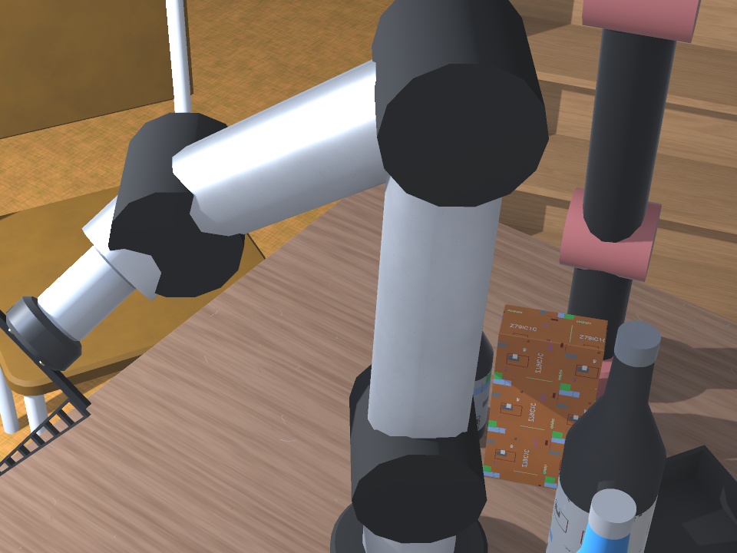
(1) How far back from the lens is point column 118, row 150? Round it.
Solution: 120 in
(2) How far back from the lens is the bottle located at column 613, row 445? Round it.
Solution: 36 in
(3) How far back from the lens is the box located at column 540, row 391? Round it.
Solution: 43 in
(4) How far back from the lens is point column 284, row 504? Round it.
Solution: 45 in
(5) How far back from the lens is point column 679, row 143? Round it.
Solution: 88 in
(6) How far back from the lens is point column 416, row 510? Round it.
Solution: 38 in
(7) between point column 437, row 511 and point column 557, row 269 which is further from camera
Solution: point column 557, row 269
